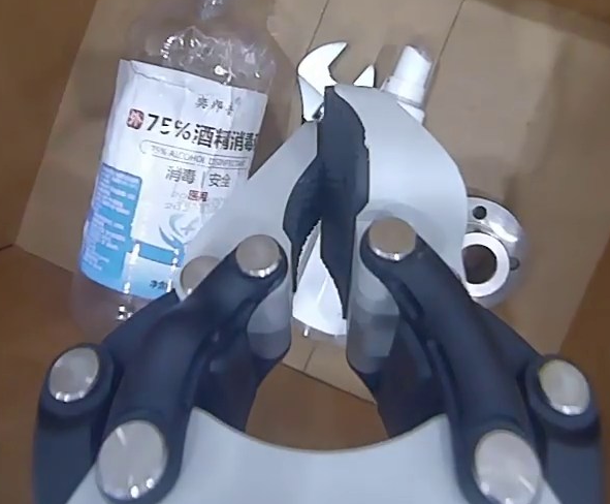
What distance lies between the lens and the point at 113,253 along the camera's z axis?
0.198 m

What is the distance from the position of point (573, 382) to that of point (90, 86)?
258mm

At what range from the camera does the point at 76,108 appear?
257 millimetres

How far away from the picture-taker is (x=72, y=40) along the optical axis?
239 mm

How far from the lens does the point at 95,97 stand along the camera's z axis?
0.254 metres

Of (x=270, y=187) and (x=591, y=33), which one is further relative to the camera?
(x=591, y=33)

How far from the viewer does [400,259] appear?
0.284 ft

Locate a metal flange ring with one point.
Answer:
(487, 244)

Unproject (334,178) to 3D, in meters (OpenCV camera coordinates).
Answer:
(0.006, -0.017, 0.113)

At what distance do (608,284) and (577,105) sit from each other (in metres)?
0.086

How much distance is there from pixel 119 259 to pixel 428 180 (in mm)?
139

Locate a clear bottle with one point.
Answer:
[182, 135]

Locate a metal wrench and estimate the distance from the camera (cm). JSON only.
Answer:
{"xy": [318, 69], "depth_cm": 22.7}

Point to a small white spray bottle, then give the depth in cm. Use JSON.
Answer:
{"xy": [411, 69], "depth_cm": 21.2}

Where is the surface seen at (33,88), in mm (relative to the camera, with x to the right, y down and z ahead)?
(-132, -77, 230)

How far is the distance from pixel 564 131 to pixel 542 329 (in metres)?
0.102

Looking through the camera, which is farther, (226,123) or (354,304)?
(226,123)

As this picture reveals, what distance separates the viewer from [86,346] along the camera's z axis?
7.9 centimetres

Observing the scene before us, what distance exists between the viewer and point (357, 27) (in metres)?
0.228

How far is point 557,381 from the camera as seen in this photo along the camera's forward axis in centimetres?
7.3

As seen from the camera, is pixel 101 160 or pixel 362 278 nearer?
pixel 362 278
